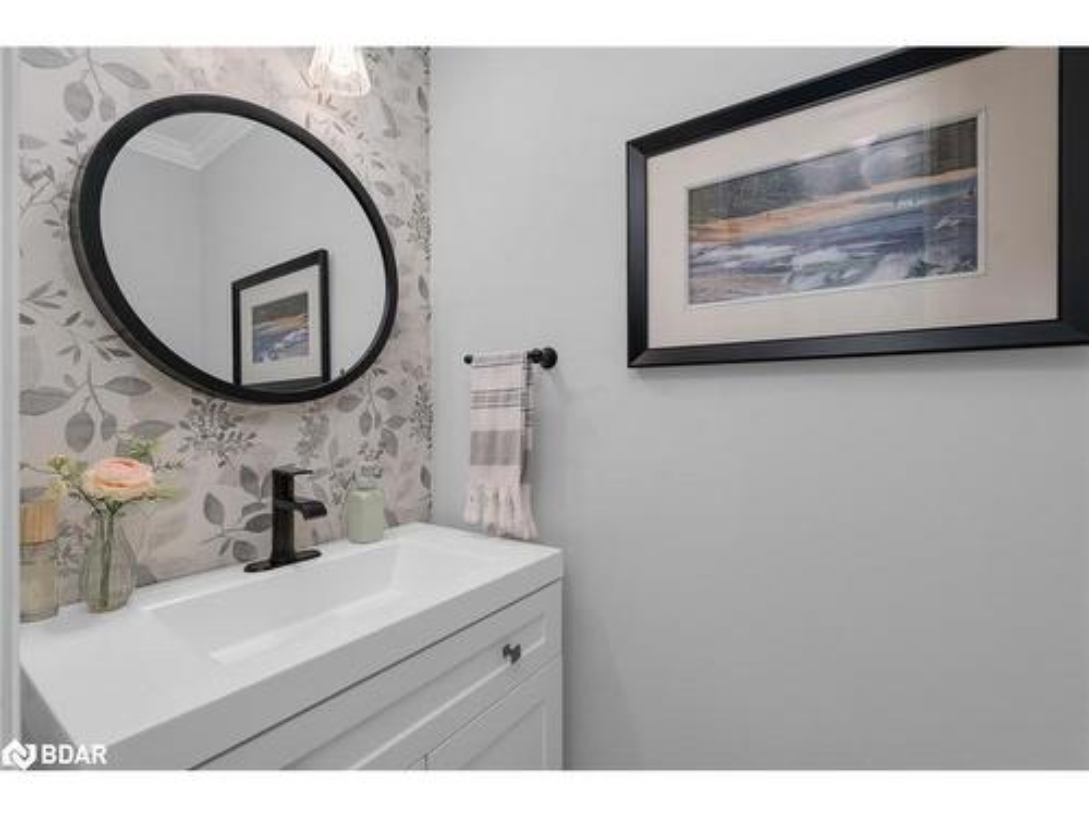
In this image, the depth of the clear glass vase is roughly 0.879 m.
Of the striped hand towel and the black mirror frame at (120, 303), the one with the larger depth is the striped hand towel.
The distance from the camera to the cabinet drawer at (417, 695) comes out to 0.870 m.
